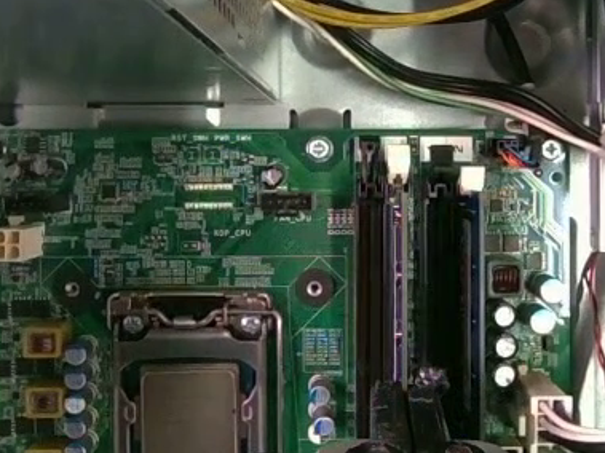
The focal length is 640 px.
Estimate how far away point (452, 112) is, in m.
0.206
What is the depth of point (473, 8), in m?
0.161
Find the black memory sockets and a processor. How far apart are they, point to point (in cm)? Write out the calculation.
Black memory sockets: at (449, 281), depth ≈ 18.7 cm
Processor: at (190, 418), depth ≈ 19.1 cm
Difference in the image plane ≈ 8.9 cm
Depth difference = 19.1 - 18.7 = 0.4 cm
Total distance = sqrt(difference in the image plane^2 + depth difference^2) = sqrt(8.9^2 + 0.4^2) = 8.9 cm
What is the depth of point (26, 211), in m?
0.194
